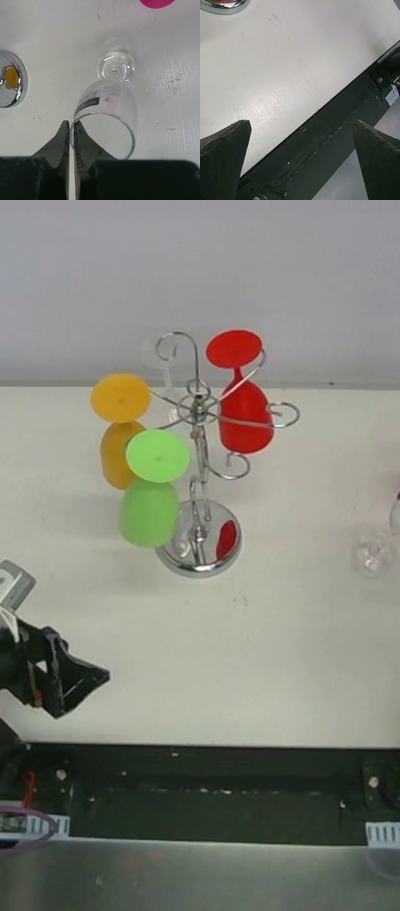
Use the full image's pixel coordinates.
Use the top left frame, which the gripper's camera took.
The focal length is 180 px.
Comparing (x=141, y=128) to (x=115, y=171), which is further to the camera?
(x=141, y=128)

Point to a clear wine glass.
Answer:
(107, 108)

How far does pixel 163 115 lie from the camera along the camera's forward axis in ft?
1.215

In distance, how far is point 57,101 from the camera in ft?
1.368

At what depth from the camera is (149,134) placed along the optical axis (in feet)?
1.259

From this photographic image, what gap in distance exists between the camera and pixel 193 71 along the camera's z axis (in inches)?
13.56

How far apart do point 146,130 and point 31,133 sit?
0.282 m

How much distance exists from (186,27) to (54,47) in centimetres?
25.6

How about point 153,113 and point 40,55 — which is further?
point 40,55

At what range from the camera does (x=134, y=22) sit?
0.349 meters

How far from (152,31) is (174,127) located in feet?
0.611

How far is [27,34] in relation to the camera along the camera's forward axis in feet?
1.320

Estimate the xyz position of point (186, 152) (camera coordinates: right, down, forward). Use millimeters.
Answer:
(167, 103, 375)

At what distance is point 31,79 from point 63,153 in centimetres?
38.2

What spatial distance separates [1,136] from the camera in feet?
1.568

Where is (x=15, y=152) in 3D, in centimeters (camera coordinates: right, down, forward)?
(-23.6, 14.8, 47.6)

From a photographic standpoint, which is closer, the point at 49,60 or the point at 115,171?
the point at 115,171

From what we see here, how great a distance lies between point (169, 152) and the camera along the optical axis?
382 millimetres
